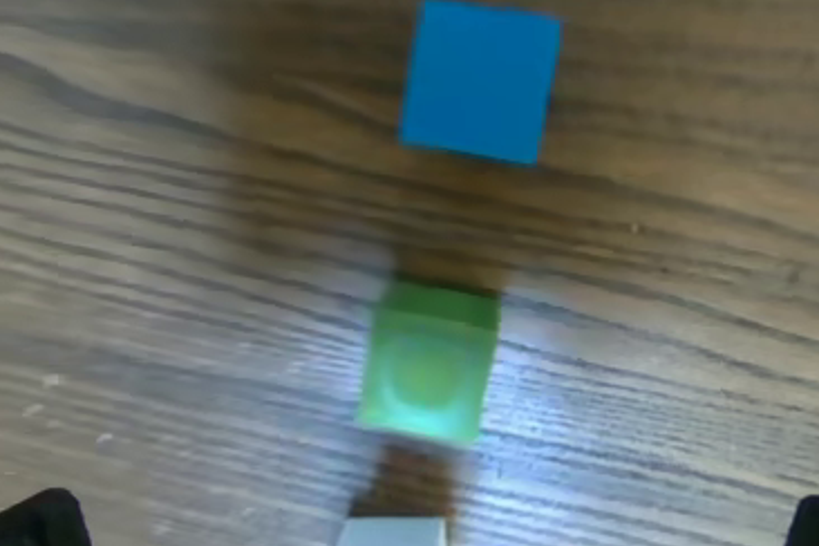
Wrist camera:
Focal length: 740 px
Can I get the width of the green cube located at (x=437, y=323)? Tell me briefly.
The green cube located at (x=437, y=323): about 24 millimeters.
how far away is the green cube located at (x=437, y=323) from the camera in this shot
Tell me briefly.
That's 145 millimeters.
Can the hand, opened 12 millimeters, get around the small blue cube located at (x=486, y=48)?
no
